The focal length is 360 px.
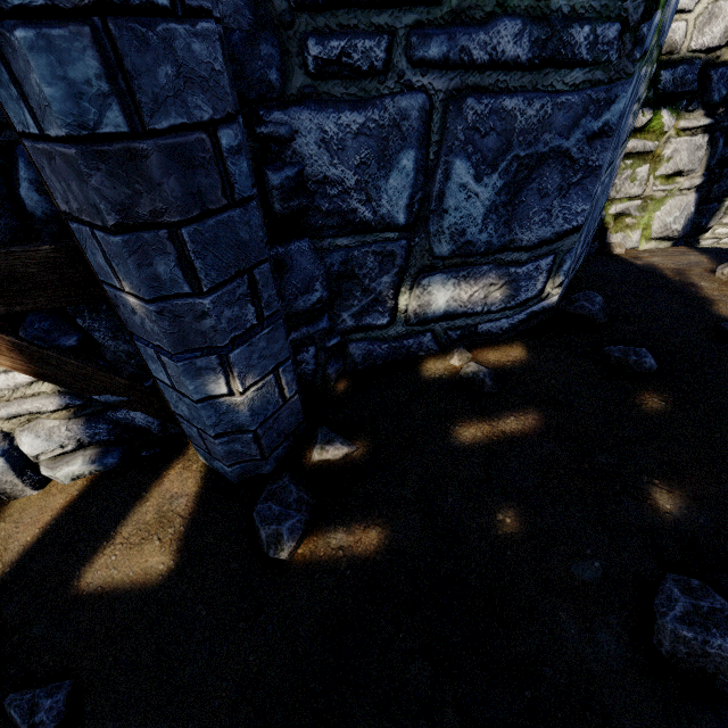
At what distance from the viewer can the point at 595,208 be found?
9.48 feet

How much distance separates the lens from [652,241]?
458cm

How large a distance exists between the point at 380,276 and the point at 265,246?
0.70 metres

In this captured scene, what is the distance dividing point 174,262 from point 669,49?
5115 millimetres

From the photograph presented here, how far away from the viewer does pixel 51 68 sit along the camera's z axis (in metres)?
0.89

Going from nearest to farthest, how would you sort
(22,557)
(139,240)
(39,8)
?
(39,8) → (139,240) → (22,557)

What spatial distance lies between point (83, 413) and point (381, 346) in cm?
178

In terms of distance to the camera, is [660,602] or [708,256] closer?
[660,602]

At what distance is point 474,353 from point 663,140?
3.79 metres

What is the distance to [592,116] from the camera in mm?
1847

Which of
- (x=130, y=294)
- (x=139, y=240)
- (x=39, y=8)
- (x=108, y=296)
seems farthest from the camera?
(x=108, y=296)

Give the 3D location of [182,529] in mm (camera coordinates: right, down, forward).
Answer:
(-956, 872, 1917)

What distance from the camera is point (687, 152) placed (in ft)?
13.3

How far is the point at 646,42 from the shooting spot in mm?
1887

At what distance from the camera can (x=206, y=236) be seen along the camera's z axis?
4.09 feet

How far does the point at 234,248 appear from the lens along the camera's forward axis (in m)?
1.36

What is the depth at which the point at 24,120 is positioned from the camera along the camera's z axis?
105 centimetres

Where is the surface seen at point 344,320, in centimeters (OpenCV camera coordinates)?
(-12, -27, 221)

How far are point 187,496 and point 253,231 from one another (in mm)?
1520

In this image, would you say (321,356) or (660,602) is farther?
(321,356)

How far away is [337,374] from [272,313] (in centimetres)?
84

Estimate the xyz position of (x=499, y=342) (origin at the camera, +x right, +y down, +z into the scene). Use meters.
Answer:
(0.95, -0.15, 2.54)

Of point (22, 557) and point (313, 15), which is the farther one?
point (22, 557)
